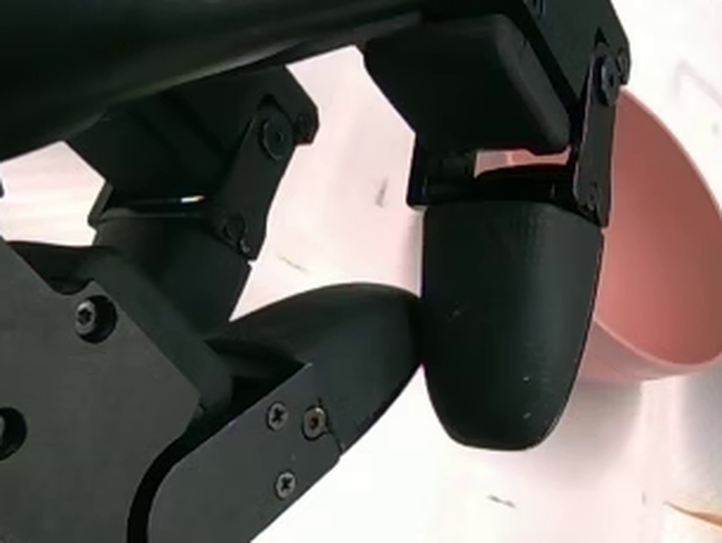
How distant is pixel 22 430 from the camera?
88mm

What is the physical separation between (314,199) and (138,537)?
0.208m

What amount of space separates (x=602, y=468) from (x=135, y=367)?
26.4cm

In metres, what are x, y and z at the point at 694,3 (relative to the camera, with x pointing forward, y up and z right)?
(0.559, 0.169, 0.209)

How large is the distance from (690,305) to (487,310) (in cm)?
22.3

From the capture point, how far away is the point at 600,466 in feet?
1.078

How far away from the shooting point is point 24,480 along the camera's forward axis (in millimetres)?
88

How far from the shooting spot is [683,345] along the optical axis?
1.048ft

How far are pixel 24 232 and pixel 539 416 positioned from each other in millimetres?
155

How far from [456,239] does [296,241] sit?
0.518 feet

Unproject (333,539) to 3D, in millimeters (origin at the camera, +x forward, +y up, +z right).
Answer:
(255, -71, -6)

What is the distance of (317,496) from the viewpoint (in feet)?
0.845

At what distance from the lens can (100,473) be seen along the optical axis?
94mm

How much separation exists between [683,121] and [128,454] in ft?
1.459

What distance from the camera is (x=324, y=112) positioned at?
1.058 ft

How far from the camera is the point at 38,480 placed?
0.089 m

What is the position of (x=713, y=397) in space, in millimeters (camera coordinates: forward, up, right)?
(390, -55, 152)

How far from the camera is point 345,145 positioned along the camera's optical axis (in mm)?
321
